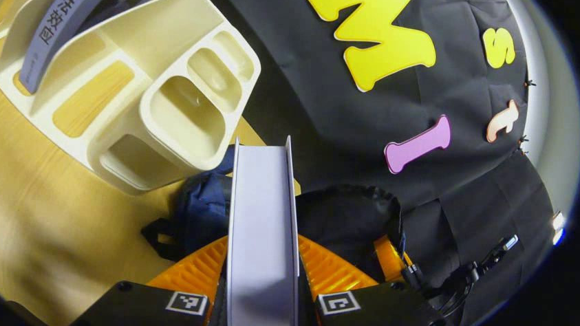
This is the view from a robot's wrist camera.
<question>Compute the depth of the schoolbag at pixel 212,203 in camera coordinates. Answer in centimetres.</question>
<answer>32.6</answer>
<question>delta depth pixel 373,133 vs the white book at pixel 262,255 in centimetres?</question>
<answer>55.7</answer>
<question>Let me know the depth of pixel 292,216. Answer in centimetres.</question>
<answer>12.3</answer>
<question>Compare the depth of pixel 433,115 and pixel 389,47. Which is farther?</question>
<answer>pixel 433,115</answer>
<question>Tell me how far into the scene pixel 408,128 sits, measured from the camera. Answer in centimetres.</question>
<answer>64.9</answer>
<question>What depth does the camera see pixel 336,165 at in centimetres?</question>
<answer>77.5</answer>
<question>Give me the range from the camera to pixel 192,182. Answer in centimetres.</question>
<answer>31.1</answer>
